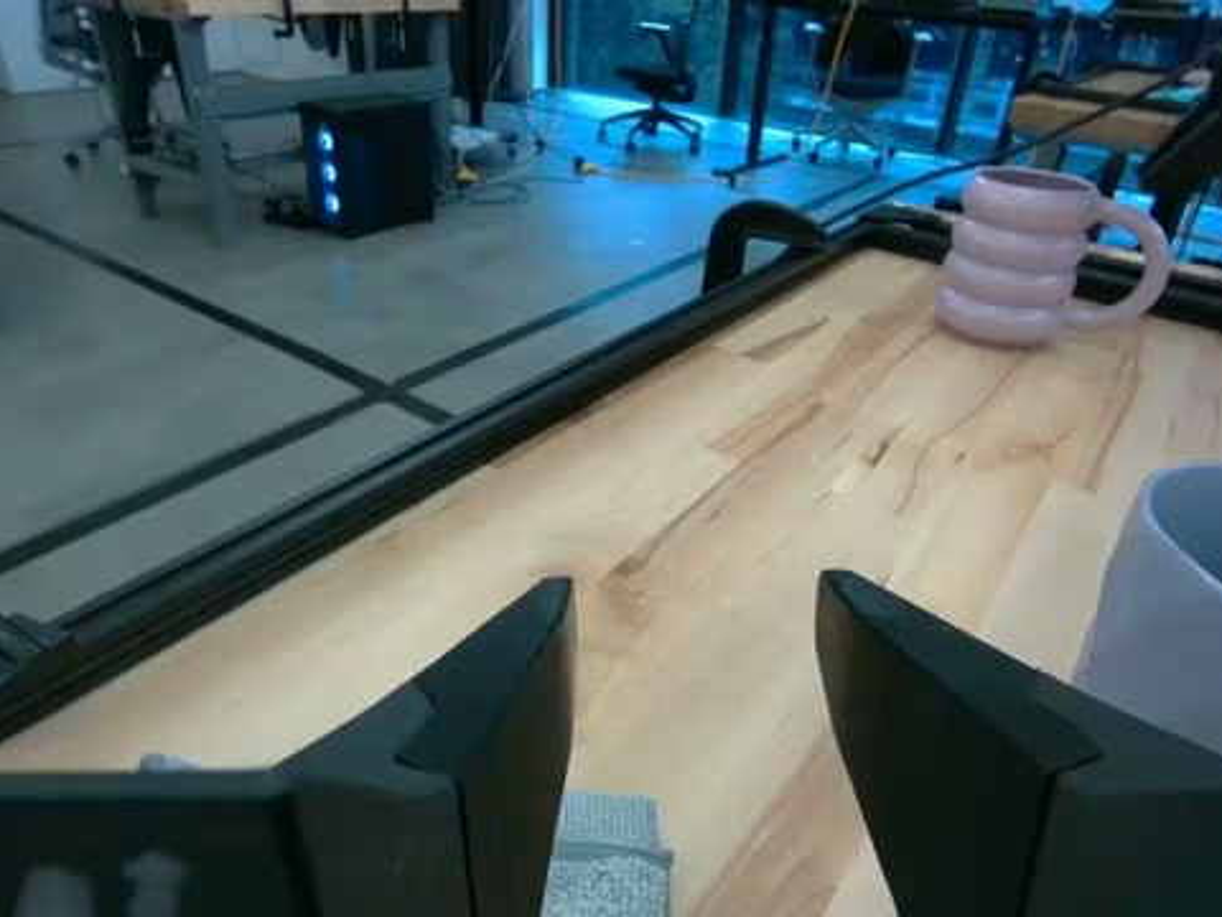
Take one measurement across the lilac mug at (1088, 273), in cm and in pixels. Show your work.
Physical size ≈ 14.9 cm
Opposite edges: (952, 240), (1162, 292)
Size in the image = √((1162 − 952)² + (292 − 240)²) = 216 px
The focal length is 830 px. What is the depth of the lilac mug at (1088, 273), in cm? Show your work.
Depth = focal length × physical size / size in the image = 830 × 14.9 / 216 = 57.3 cm
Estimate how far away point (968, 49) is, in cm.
426.4
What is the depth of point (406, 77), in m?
3.386
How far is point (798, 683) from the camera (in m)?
0.294
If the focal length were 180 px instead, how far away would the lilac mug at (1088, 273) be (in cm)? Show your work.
Depth = focal length × physical size / size in the image = 180 × 14.9 / 216 = 12.4 cm
